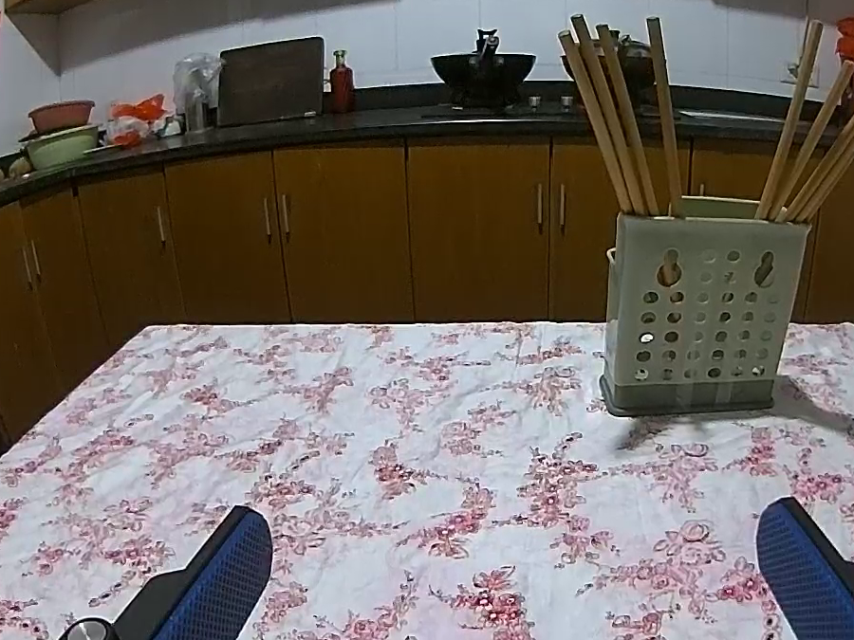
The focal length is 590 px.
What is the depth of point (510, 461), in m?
0.36
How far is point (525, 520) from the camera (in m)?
0.31
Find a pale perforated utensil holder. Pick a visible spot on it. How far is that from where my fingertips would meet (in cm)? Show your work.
Where the fingertips would meet: pixel (514, 493), depth: about 13.1 cm
Pale perforated utensil holder: pixel (694, 342), depth: about 38.8 cm
Ahead = object depth - fingertip depth = 38.8 - 13.1 = 25.7 cm
Right of the fingertips: about 12.2 cm
Down from the fingertips: about -3.3 cm
Distance = sqrt(ahead^2 + right^2 + down^2) = sqrt(25.7^2 + 12.2^2 + (-3.3)^2) = 28.6 cm
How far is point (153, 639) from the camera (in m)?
0.06
